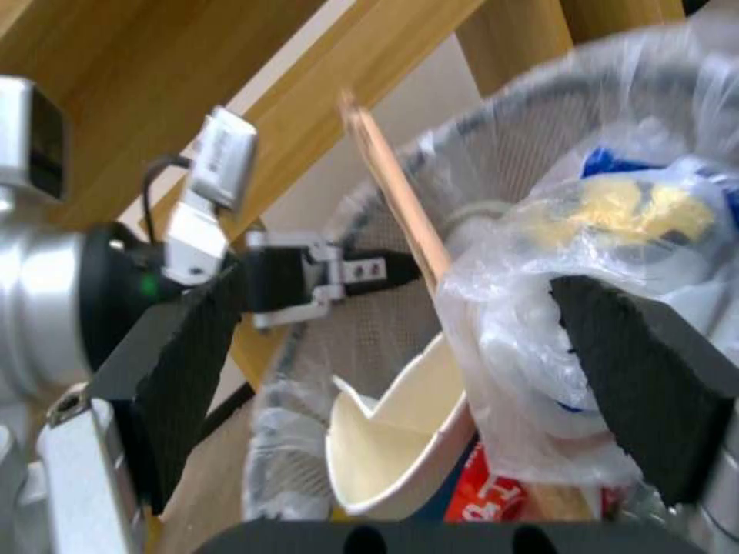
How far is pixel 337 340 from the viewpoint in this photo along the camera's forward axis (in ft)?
0.730

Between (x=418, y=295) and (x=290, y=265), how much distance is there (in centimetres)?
8.7

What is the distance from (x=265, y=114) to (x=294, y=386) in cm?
34.2

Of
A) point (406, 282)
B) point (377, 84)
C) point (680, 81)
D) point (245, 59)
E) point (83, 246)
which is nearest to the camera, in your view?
point (680, 81)

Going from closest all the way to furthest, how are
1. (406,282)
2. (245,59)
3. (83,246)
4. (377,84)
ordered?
1. (83,246)
2. (406,282)
3. (377,84)
4. (245,59)

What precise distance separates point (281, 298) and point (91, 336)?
0.290 feet

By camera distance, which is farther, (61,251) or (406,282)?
(406,282)

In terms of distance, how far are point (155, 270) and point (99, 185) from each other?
0.745 metres

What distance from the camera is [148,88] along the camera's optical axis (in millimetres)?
717

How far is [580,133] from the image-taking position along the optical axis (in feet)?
0.603

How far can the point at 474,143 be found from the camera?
20.6cm

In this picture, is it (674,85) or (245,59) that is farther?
(245,59)

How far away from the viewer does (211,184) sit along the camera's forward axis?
0.649ft

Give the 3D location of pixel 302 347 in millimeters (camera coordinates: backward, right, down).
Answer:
(-209, -38, 31)

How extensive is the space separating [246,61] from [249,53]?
0.042 feet

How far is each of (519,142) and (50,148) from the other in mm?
247

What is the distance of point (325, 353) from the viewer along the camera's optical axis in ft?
0.712

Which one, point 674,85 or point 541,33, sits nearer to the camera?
point 674,85

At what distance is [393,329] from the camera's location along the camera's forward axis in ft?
0.781

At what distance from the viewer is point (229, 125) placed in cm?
20.1

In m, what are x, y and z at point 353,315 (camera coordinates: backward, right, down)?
(-0.227, -0.010, 0.019)

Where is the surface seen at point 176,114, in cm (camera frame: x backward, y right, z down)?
(-73.8, -38.5, -23.7)

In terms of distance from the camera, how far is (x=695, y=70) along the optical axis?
5.36 inches
